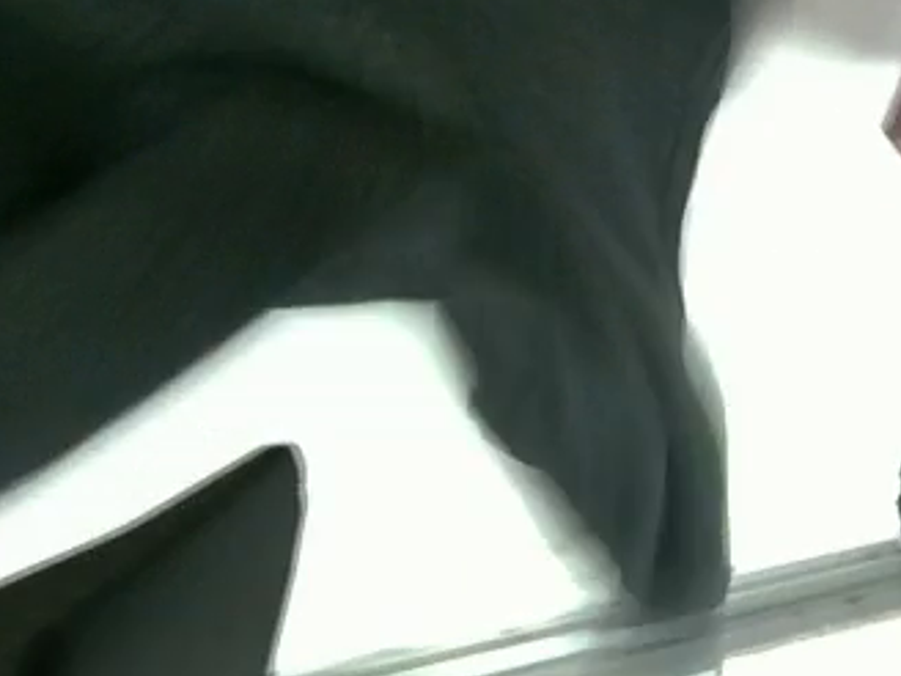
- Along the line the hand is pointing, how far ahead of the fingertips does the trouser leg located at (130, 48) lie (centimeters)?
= 10.7
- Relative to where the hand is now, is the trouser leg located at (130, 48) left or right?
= left
